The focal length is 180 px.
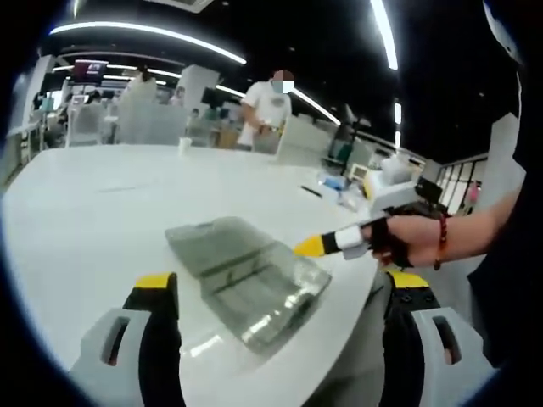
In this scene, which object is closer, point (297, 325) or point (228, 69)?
point (297, 325)

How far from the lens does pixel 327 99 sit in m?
4.687

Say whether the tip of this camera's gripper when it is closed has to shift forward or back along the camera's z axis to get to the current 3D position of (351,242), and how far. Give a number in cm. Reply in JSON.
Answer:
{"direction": "forward", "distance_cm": 7.3}

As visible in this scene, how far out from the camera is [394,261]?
207 mm

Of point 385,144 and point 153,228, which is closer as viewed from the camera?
point 153,228

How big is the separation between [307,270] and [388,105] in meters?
4.844

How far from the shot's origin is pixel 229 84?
4637 millimetres

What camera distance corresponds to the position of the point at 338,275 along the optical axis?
33.5 centimetres

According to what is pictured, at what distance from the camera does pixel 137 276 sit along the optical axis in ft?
0.590

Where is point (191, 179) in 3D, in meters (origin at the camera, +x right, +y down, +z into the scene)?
(-0.300, -0.063, 0.566)

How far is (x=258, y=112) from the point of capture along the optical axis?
1.592m

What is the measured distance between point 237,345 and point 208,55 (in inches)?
219.43

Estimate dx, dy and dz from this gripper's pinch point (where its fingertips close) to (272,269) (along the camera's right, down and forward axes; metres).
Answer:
(-0.009, 0.077, 0.181)

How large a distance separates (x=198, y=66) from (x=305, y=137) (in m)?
4.831

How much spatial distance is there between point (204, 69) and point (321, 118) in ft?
12.898

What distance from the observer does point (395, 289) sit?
2.85 inches

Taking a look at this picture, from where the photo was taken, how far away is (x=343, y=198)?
2.714 feet

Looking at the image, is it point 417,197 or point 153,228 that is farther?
point 153,228

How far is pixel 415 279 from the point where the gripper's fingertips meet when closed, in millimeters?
97

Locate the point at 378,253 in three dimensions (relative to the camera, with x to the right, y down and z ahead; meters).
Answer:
(0.139, 0.077, 0.216)

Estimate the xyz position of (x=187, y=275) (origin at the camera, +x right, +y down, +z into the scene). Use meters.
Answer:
(-0.137, 0.117, 0.229)

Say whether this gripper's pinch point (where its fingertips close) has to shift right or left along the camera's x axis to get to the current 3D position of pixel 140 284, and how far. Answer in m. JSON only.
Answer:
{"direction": "left", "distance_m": 0.077}

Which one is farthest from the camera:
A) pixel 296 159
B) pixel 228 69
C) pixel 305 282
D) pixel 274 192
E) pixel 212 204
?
pixel 228 69

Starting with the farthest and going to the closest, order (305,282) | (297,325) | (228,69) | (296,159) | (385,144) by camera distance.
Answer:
1. (385,144)
2. (228,69)
3. (296,159)
4. (305,282)
5. (297,325)

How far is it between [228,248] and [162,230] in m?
0.143

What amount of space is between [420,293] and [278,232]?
1.245 ft

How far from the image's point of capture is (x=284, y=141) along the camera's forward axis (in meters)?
1.211
